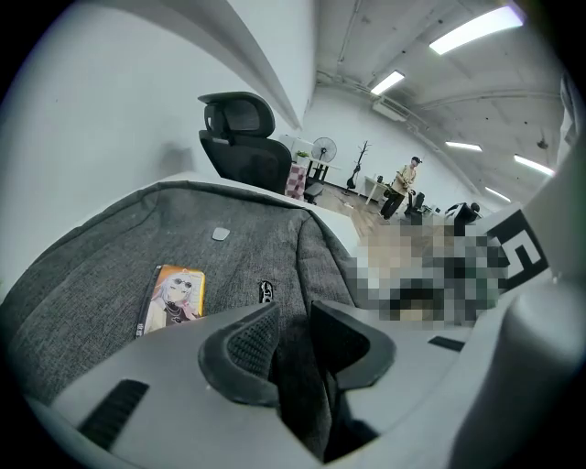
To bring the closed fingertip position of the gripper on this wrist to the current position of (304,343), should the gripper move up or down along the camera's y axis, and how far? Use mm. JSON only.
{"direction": "down", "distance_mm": 28}

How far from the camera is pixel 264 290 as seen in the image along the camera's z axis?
0.374 feet

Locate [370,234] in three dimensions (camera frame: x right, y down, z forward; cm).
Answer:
(134.4, -1.0, 224.4)

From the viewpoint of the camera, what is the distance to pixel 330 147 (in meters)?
3.71

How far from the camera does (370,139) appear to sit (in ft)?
11.48

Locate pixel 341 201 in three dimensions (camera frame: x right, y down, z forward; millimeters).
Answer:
(1212, -844, 3311)

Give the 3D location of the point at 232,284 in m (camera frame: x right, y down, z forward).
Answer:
(-0.054, 0.044, 0.112)

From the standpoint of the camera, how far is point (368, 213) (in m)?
3.13

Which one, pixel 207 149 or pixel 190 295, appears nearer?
pixel 190 295

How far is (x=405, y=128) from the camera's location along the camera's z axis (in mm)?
3084

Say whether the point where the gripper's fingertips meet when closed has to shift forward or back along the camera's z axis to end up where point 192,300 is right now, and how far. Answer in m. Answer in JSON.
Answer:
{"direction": "back", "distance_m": 0.026}

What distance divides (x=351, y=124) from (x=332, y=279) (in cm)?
500.3

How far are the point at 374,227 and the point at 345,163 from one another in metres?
2.59

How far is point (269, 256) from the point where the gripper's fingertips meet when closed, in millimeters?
55

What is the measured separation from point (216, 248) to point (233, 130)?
50.3 centimetres

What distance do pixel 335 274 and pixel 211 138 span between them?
0.66m

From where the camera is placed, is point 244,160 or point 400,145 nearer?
point 244,160

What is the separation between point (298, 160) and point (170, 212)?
5.156 ft

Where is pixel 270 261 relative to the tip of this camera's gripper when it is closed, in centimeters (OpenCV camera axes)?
(-3.1, -2.6, 2.8)

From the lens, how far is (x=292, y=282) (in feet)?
0.41

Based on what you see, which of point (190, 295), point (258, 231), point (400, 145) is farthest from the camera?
point (400, 145)

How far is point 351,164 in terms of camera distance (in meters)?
3.96

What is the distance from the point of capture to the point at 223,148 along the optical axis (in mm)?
486

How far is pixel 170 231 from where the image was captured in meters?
0.13

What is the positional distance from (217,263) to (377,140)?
5.25m

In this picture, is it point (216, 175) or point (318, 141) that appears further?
point (318, 141)

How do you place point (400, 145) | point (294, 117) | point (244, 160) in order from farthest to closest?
point (400, 145)
point (294, 117)
point (244, 160)
